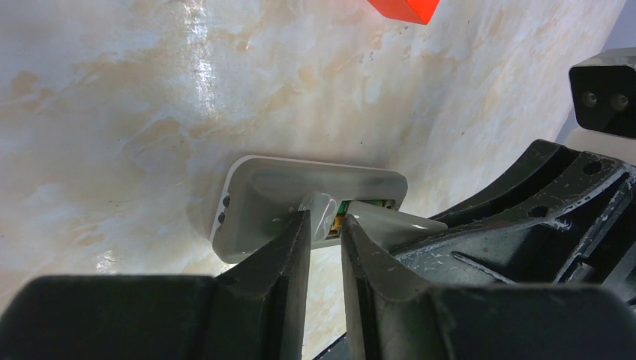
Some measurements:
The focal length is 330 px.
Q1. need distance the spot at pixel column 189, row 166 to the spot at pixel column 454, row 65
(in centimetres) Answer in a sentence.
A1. The spot at pixel column 454, row 65 lies at a distance from the spot at pixel column 189, row 166 of about 19.0 cm.

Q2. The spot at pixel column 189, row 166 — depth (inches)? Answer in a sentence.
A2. The spot at pixel column 189, row 166 lies at roughly 4.9 in from the camera.

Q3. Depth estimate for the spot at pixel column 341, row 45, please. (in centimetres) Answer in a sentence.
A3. The range from the camera to the spot at pixel column 341, row 45 is 14.8 cm.

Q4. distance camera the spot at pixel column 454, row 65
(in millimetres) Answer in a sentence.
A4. Looking through the camera, the spot at pixel column 454, row 65 is about 225 mm away.

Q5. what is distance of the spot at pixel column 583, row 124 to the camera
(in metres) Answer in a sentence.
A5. The distance between the lens and the spot at pixel column 583, row 124 is 0.201 m.

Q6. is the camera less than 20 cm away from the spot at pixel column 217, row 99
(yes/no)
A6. yes

